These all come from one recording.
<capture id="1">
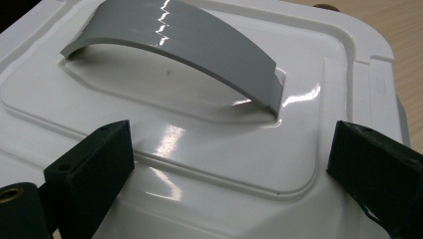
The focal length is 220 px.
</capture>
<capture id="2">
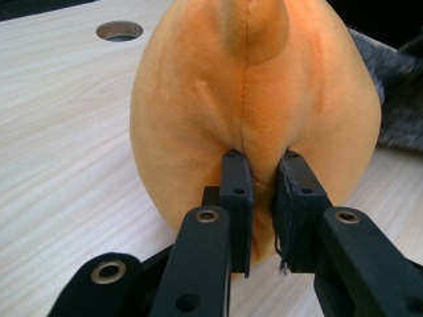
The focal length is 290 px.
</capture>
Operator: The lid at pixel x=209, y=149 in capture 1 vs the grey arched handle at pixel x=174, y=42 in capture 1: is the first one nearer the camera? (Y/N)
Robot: N.
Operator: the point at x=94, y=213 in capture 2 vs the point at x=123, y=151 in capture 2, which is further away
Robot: The point at x=123, y=151 in capture 2.
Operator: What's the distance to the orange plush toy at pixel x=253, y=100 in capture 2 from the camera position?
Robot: About 87 mm.
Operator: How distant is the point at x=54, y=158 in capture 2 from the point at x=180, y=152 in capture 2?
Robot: About 138 mm.
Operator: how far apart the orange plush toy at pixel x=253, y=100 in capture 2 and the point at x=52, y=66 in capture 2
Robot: About 253 mm.
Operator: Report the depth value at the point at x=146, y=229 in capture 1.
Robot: About 89 mm.
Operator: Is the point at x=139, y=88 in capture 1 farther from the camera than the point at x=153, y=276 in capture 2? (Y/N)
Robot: Y.
